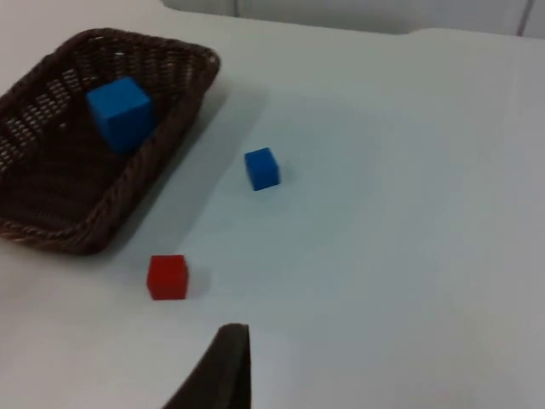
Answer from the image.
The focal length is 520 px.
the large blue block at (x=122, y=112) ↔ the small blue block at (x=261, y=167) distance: 15.3 centimeters
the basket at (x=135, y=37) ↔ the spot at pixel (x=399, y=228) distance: 38.0 centimeters
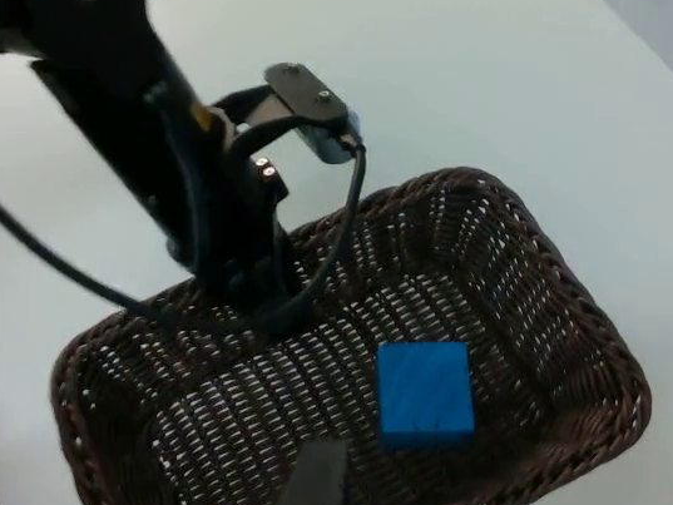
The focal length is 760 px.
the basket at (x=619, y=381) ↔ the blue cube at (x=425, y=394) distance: 11.1 centimeters
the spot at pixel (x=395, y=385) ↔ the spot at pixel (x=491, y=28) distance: 47.0 centimeters
